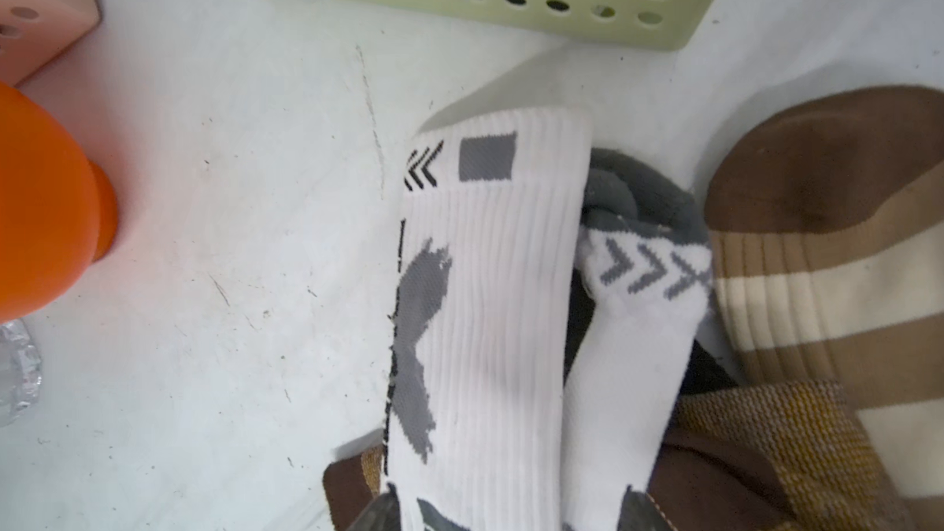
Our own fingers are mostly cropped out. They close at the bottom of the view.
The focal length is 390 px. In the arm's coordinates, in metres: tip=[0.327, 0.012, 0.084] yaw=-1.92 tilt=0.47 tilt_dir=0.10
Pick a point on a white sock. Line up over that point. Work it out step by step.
White sock: pixel (496, 172)
Where the gripper would land: (529, 465)
Gap right in the image: about -0.016 m
Gap up in the image: about 0.089 m
Image right, in the arm's axes = (cos(yaw), sin(yaw)) = (cos(-1.92), sin(-1.92)) = (-0.342, -0.940)
Image up, in the arm's axes = (-sin(yaw), cos(yaw)) = (0.940, -0.342)
Move = gap right * image right + gap up * image up = -0.016 * (-0.342, -0.940) + 0.089 * (0.940, -0.342) = (0.089, -0.015) m
New position = tip + move = (0.327, 0.012) + (0.089, -0.015) = (0.416, -0.003) m
Distance to move = sqrt(0.089^2 + (-0.015)^2) = 0.090 m
Already lined up (within 0.02 m)? 0.090 >= 0.02, so no
